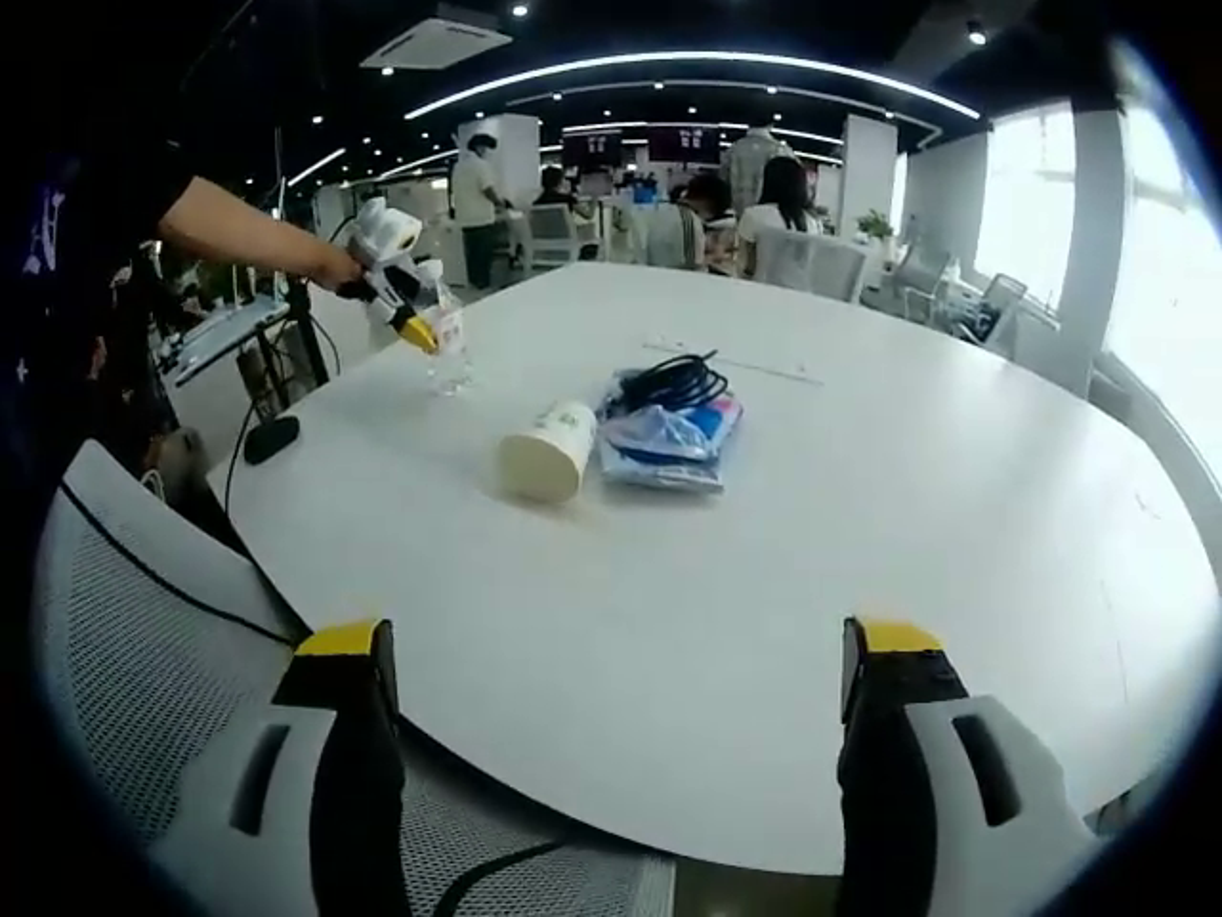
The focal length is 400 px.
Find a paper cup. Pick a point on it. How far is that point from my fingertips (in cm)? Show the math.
Where the fingertips would meet: at (649, 614), depth ≈ 12.8 cm
Paper cup: at (545, 459), depth ≈ 31.6 cm
Ahead = object depth - fingertip depth = 31.6 - 12.8 = 18.8 cm
Right of the fingertips ≈ -6.7 cm
Down from the fingertips ≈ -4.8 cm
Total distance = √(ahead² + right² + down²) = √(18.8² + (-6.7)² + (-4.8)²) = 20.5 cm
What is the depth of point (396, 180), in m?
4.270
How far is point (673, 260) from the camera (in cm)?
185.2
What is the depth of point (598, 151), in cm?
282.2
